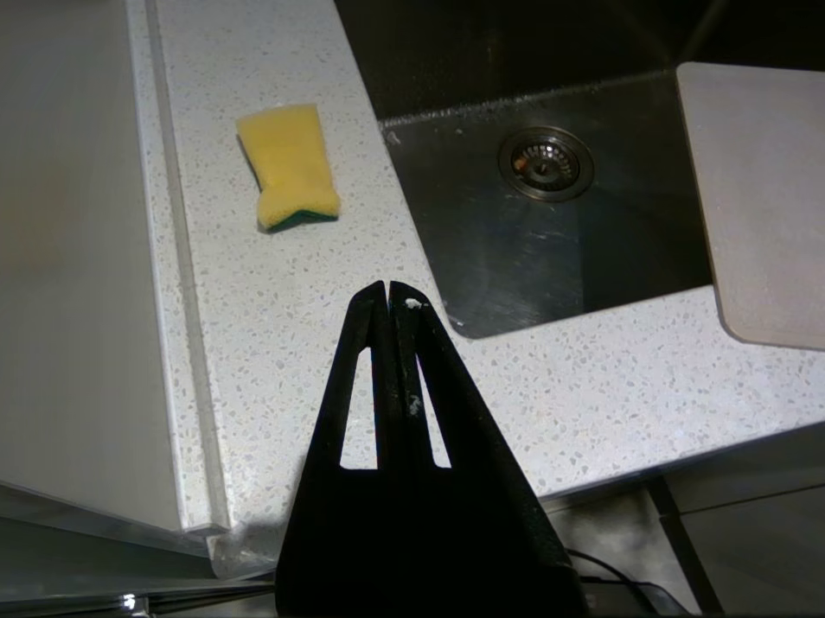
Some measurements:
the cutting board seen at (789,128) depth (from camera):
42.8 cm
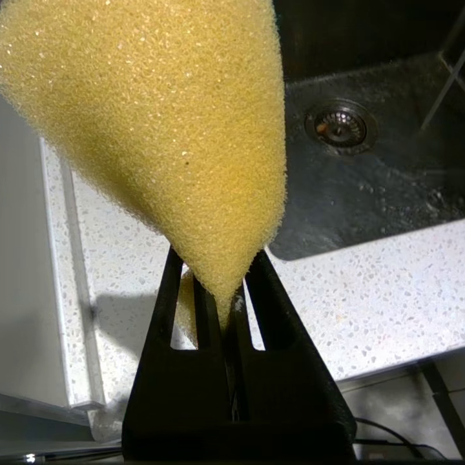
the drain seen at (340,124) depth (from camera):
69.2 cm
